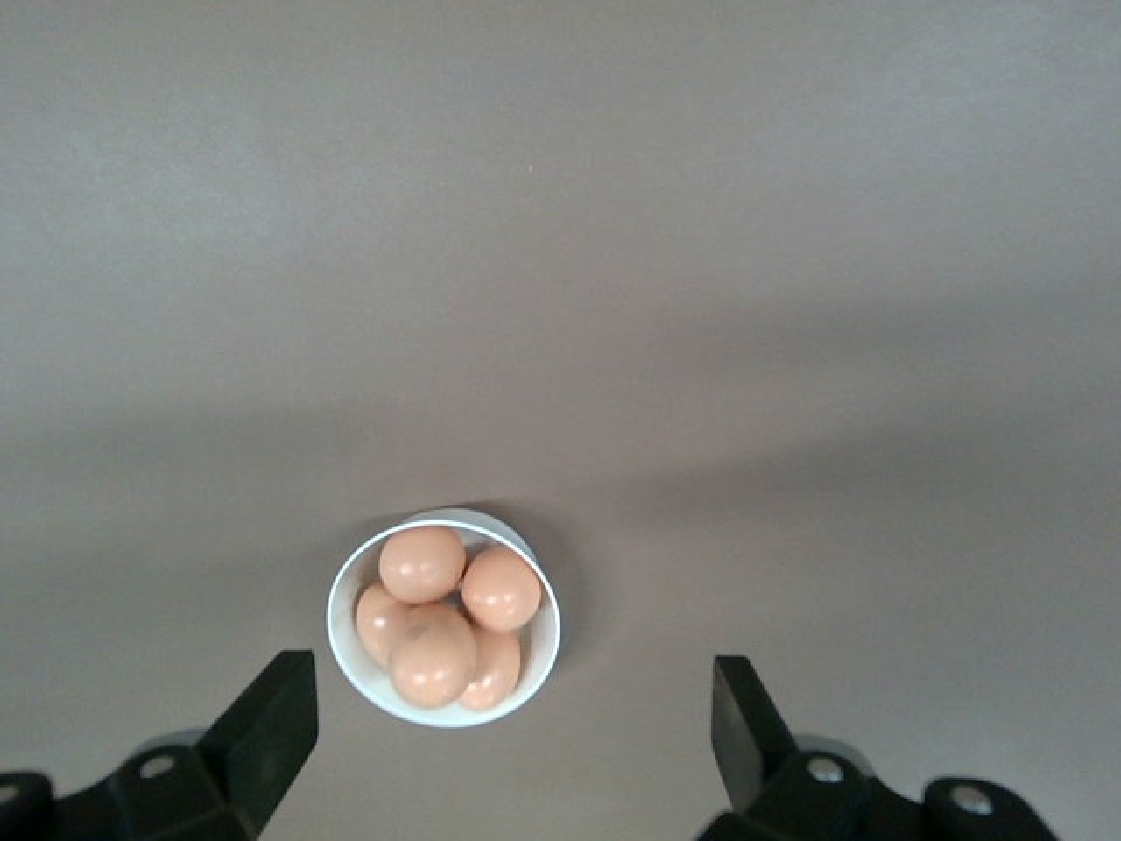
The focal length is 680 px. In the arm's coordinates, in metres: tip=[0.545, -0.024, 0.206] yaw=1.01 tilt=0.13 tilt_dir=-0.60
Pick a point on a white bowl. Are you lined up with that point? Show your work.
White bowl: pixel (356, 670)
Where the gripper would land: (542, 441)
Error right in the picture ≈ -0.099 m
Error up in the picture ≈ -0.113 m
Picture right, in the arm's axes = (cos(yaw), sin(yaw)) = (cos(1.01), sin(1.01)) = (0.532, 0.847)
Picture up, in the arm's axes = (-sin(yaw), cos(yaw)) = (-0.847, 0.532)
Move = error right × picture right + error up × picture up = -0.099 × (0.532, 0.847) + (-0.113) × (-0.847, 0.532) = (0.043, -0.144) m
Target = tip + move = (0.545, -0.024) + (0.043, -0.144) = (0.588, -0.168) m
Distance to move = √(0.043² + (-0.144)²) = 0.150 m
Lined up (within 0.02 m)? 0.150 ≥ 0.02, so no
